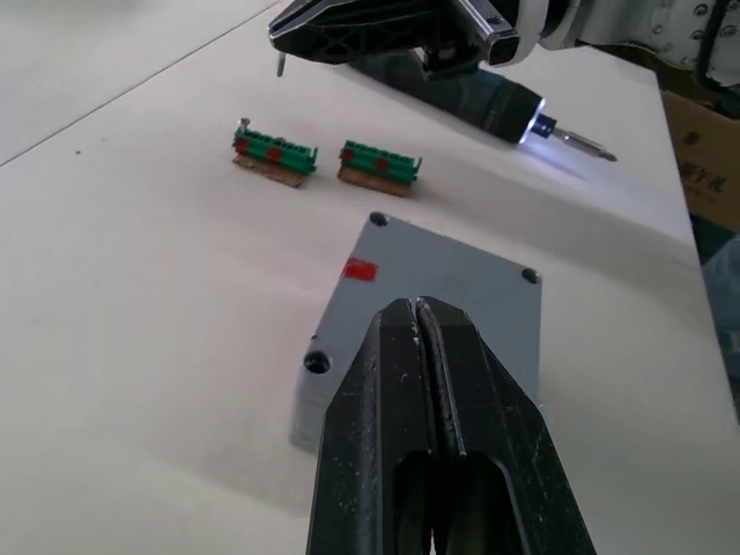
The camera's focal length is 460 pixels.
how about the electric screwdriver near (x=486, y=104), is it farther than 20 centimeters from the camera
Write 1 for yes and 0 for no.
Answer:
1
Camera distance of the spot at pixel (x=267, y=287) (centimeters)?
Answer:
Approximately 21.6 centimeters.
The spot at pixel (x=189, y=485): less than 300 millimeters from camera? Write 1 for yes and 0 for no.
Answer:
1
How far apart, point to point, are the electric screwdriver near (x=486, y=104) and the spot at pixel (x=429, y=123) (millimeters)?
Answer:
Approximately 43 millimeters.
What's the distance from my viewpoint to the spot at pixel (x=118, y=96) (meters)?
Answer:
Approximately 0.286 meters.
